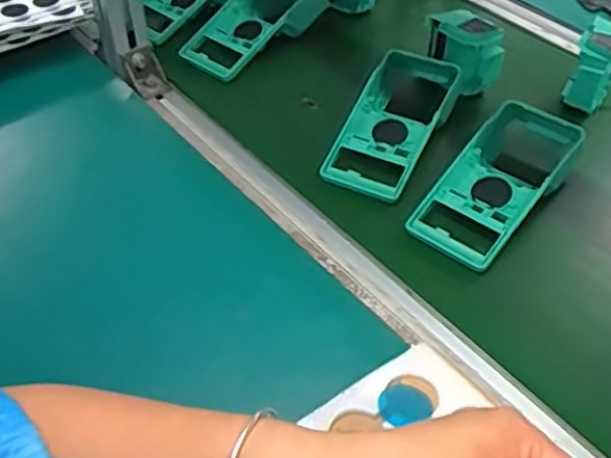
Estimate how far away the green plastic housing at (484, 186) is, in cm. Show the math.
Opposite edges: (554, 116), (441, 253)
Physical size ≈ 15.8 cm
Apparent size = sqrt((554 - 441)^2 + (253 - 116)^2) = 178 px
Focal length ≈ 680 px
Depth = focal length * physical size / apparent size = 680 * 15.8 / 178 = 60.4 cm
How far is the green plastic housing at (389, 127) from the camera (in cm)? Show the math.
Opposite edges: (429, 57), (356, 193)
Physical size ≈ 15.2 cm
Apparent size = sqrt((429 - 356)^2 + (193 - 57)^2) = 154 px
Depth = focal length * physical size / apparent size = 680 * 15.2 / 154 = 67.1 cm
